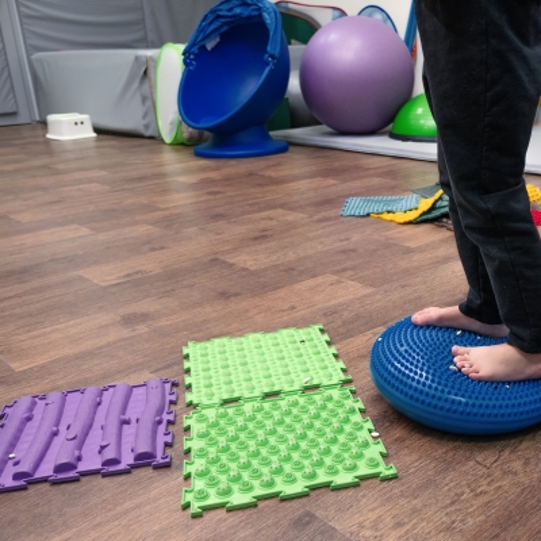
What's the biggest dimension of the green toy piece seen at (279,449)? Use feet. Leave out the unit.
0.9
